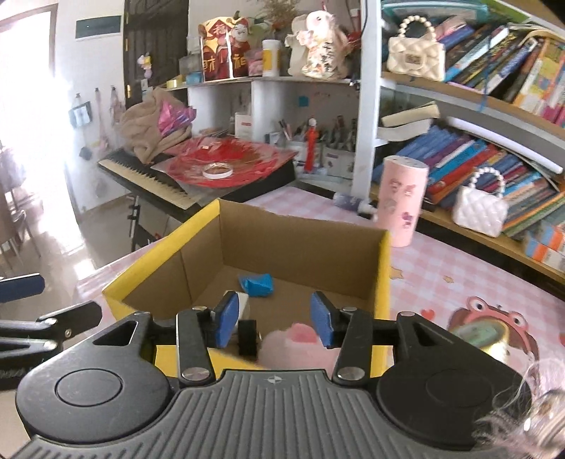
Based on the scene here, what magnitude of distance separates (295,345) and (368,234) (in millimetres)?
174

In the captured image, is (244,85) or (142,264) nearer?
(142,264)

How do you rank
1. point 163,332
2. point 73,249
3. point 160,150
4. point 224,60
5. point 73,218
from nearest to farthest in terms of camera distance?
point 163,332, point 224,60, point 160,150, point 73,249, point 73,218

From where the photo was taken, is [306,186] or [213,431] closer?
[213,431]

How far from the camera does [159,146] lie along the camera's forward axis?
0.91 meters

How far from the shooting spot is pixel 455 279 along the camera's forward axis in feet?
1.26

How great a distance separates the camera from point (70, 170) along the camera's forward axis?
1830 millimetres

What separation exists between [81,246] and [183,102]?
5.021ft

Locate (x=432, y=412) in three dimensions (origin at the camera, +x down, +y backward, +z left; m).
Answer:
(0.037, -0.038, -0.033)

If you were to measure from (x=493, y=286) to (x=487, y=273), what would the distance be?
4.1 cm

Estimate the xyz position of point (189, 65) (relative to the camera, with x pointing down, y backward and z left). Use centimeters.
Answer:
(-76.1, -97.4, 37.3)

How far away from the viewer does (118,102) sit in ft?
6.34

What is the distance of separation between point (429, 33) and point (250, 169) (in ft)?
1.80

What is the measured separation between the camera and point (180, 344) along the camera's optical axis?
0.222 feet

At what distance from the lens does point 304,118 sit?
92.3 centimetres

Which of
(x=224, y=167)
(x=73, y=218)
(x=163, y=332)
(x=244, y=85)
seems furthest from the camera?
(x=73, y=218)

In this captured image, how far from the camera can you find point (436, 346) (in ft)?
0.20

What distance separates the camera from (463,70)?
0.36 m

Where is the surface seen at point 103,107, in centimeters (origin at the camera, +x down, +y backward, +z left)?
(-115.6, -184.1, 154.4)

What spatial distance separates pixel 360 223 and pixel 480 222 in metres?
0.28

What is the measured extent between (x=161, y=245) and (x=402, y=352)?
0.26 meters

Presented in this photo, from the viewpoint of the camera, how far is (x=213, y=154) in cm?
74.8

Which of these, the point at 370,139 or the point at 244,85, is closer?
the point at 370,139
